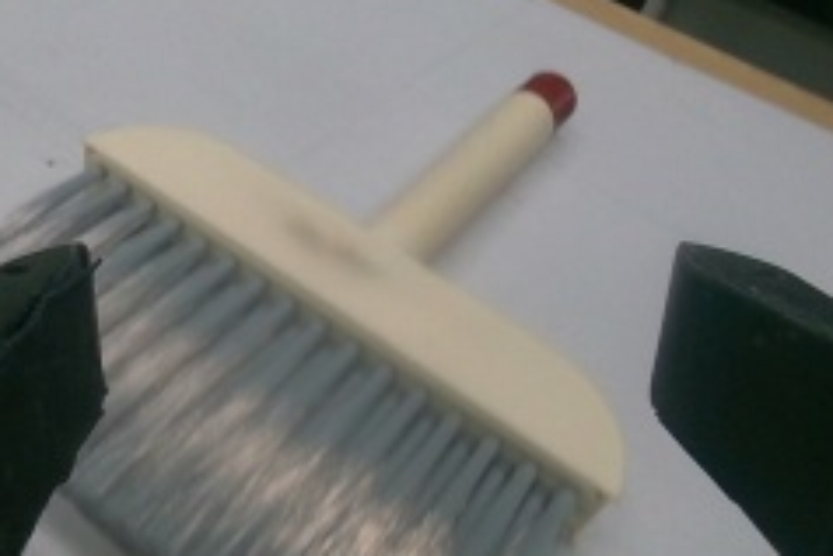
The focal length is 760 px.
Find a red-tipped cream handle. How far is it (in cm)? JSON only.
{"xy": [425, 218], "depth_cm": 22.5}
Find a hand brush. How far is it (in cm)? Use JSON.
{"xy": [351, 452], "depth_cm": 16.3}
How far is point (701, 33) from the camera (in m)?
1.538
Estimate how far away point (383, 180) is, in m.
0.263
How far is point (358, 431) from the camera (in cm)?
16.7
